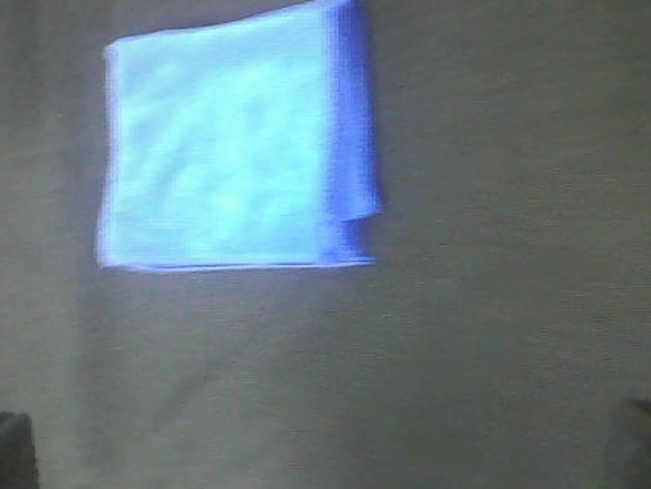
distance from pixel <212, 311> to pixel <573, 348>, in mm?
=> roughly 220 mm
Let me know the depth of pixel <336, 414>. I need it in mm.
=> That's 441 mm.
Work out how far pixel <619, 189> is from the camera's viewpoint. I need it in mm.
=> Approximately 389 mm.
